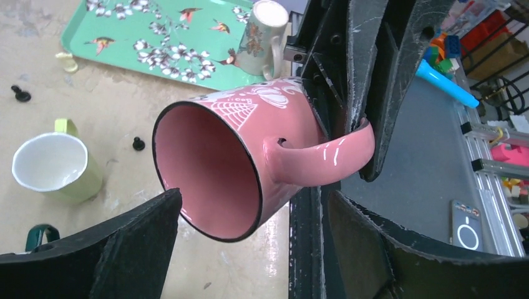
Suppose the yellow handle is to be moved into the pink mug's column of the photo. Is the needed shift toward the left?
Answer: no
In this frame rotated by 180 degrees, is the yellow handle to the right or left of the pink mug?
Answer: right
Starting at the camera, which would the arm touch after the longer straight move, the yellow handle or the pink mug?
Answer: the yellow handle
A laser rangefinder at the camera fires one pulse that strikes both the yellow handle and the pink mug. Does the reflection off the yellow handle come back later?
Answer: yes
